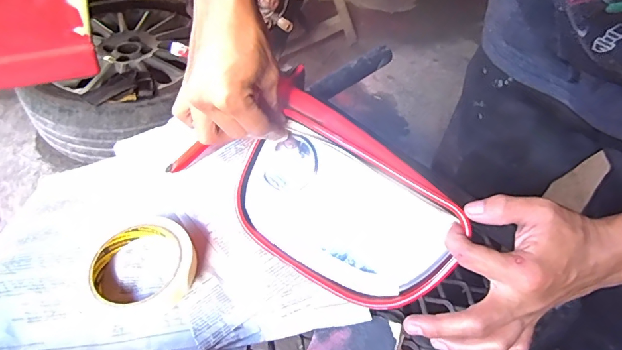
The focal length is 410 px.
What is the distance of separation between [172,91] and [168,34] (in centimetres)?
30.1

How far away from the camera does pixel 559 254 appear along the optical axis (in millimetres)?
267

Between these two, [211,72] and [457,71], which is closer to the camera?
[211,72]

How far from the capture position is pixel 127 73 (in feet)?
3.56

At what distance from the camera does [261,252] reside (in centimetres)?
40.1

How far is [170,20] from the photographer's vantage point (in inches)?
50.87

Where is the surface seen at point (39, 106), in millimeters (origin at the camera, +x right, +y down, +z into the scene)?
(-658, -166, 998)

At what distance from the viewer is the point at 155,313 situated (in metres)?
0.36

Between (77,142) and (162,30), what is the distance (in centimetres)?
43.6

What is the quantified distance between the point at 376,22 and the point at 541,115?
147.5cm

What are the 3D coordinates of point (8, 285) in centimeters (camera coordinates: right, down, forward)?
(-27.6, 10.1, 37.6)

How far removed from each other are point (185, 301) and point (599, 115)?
0.41 m

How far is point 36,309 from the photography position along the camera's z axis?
36.3cm

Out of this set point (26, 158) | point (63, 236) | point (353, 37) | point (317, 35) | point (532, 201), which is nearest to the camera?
point (532, 201)

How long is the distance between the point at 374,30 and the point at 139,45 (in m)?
0.95

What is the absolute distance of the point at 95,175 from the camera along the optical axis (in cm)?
49.4

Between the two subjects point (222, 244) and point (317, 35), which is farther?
point (317, 35)

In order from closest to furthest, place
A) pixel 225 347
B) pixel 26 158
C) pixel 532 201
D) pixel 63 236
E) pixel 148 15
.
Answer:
1. pixel 532 201
2. pixel 225 347
3. pixel 63 236
4. pixel 26 158
5. pixel 148 15

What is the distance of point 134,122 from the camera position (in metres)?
1.00

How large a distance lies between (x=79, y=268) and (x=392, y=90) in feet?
4.08

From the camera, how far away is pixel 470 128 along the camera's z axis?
0.48 m

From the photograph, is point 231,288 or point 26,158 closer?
point 231,288

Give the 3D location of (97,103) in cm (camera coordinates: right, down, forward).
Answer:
(-51.1, -17.2, 98.6)
